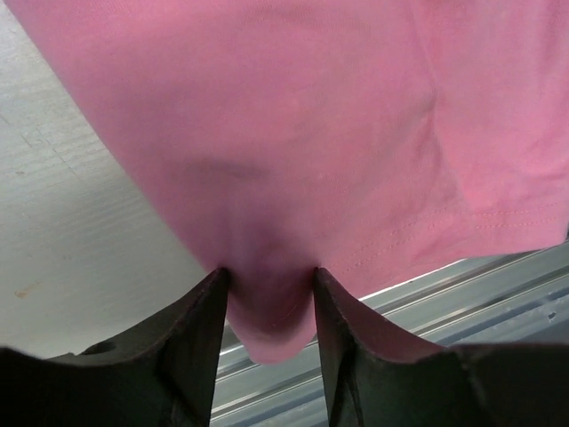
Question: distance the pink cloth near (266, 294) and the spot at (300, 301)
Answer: 0.017 m

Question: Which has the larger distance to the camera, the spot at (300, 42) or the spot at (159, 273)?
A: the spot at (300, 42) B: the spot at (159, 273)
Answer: B: the spot at (159, 273)

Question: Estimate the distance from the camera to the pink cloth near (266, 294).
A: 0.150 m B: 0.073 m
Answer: A: 0.150 m

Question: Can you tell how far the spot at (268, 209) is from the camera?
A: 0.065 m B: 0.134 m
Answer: B: 0.134 m

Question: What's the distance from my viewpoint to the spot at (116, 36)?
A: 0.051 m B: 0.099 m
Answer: B: 0.099 m

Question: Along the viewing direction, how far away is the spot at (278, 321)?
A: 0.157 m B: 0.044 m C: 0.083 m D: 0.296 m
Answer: A: 0.157 m

